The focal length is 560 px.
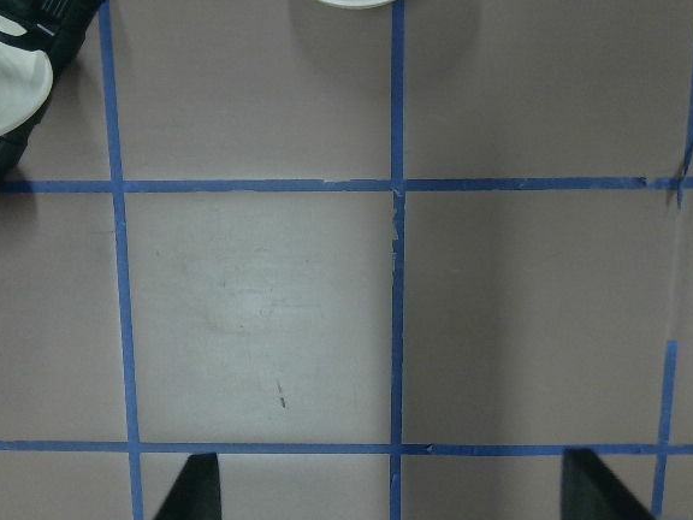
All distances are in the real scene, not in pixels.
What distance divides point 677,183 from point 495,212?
0.497 feet

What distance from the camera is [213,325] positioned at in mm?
493

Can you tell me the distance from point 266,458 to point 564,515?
40.8 cm

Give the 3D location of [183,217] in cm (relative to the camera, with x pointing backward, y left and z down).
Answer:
(-47.9, 14.0, -3.7)

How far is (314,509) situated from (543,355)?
25.3 cm

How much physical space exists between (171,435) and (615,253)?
42.5 centimetres

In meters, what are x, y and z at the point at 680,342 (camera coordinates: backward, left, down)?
(-0.488, -0.292, 0.072)

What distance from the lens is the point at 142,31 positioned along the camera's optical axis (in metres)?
0.455

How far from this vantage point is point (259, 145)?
0.468m

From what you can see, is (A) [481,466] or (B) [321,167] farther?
(A) [481,466]

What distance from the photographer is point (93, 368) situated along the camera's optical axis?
0.502 meters

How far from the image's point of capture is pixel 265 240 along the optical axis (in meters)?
0.481

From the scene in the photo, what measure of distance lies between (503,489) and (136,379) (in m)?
0.350

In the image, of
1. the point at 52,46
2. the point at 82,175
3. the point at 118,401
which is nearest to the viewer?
the point at 52,46

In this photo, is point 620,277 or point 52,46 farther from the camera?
point 620,277

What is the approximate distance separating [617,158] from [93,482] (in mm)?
549

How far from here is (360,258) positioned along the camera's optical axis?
48.2 cm

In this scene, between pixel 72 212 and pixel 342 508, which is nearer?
pixel 72 212

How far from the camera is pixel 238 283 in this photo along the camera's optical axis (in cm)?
48.7

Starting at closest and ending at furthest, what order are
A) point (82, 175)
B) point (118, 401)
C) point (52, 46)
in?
1. point (52, 46)
2. point (82, 175)
3. point (118, 401)

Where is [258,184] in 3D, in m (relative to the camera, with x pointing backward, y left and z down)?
(-0.473, 0.075, -0.064)

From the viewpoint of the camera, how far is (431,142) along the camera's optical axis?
465mm

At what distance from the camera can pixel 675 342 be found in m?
0.488
